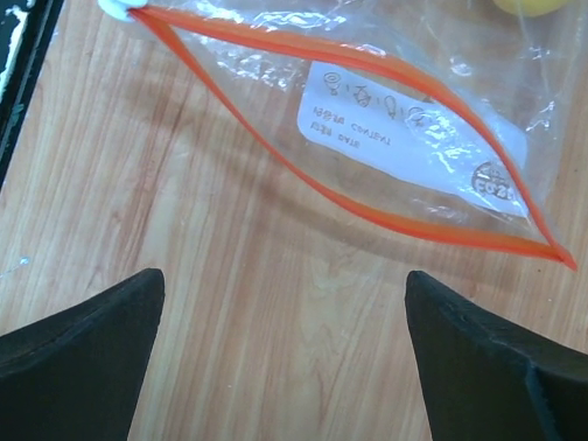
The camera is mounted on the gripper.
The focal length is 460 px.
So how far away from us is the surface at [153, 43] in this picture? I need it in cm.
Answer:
about 23.4 cm
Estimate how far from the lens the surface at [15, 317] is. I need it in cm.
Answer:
about 21.8 cm
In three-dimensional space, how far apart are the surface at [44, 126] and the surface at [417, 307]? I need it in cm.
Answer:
about 19.4 cm
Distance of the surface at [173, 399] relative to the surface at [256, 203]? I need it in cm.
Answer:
about 11.0 cm
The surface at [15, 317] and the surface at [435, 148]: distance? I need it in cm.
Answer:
about 23.7 cm
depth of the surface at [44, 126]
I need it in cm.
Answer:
about 22.2 cm
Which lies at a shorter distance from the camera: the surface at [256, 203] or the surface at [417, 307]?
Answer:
the surface at [417, 307]
